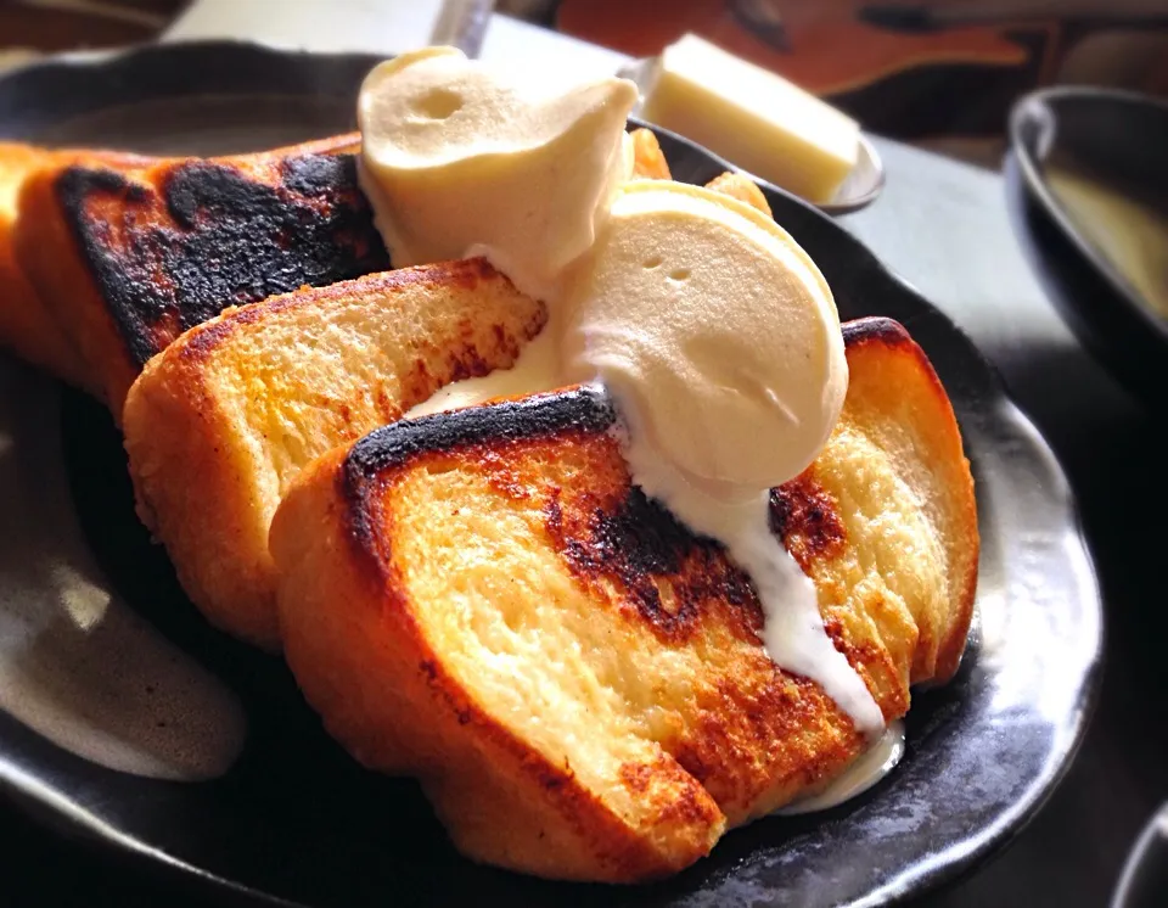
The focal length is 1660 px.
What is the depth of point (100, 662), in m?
0.250
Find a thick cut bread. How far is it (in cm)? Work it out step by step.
Pixel: (616, 616)
Opposite edges: (290, 665), (976, 562)
Size in pixels = √((976 − 290)² + (665 − 562)²) = 694 px
True size ≈ 10.7 cm
Distance from the camera = focal length × true size ÷ size in pixels = 1660 × 10.7 ÷ 694 = 25.6 cm
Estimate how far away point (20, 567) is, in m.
0.257
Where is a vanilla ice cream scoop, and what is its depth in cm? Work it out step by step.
Pixel: (709, 334)
Opposite edges: (617, 197), (802, 470)
Size in pixels = √((802 − 617)² + (470 − 197)²) = 330 px
True size ≈ 5.4 cm
Distance from the camera = focal length × true size ÷ size in pixels = 1660 × 5.4 ÷ 330 = 27.2 cm
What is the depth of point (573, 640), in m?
0.254
